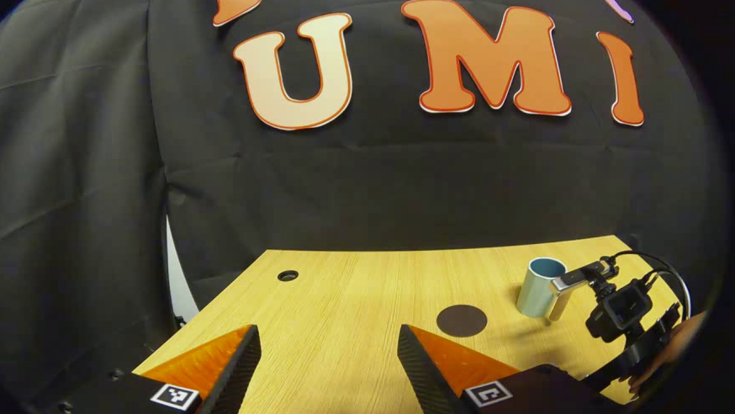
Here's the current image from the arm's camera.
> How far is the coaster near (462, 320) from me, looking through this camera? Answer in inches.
15.9 inches
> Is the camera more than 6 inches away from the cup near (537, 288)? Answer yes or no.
yes
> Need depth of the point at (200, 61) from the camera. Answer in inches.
21.8 inches
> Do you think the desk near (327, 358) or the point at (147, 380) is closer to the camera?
the point at (147, 380)
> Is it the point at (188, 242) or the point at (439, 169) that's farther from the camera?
the point at (188, 242)
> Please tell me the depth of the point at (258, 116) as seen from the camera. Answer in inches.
24.2 inches
